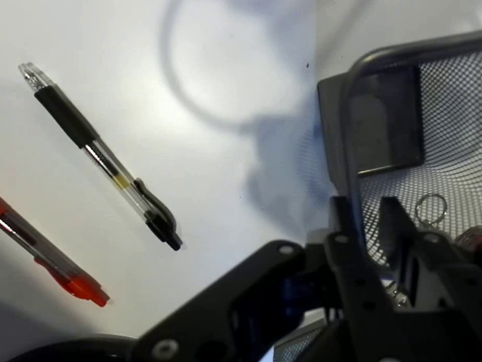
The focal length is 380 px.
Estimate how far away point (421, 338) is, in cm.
8.7
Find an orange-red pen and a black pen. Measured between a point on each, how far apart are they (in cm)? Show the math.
Orange-red pen: at (31, 239), depth ≈ 25.3 cm
Black pen: at (101, 156), depth ≈ 24.0 cm
Gap in the image plane ≈ 7.5 cm
Depth gap = 25.3 - 24.0 = 1.3 cm
Distance = √(gap in the image plane² + depth gap²) = √(7.5² + 1.3²) = 7.6 cm
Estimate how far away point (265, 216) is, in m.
0.275
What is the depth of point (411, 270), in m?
0.133
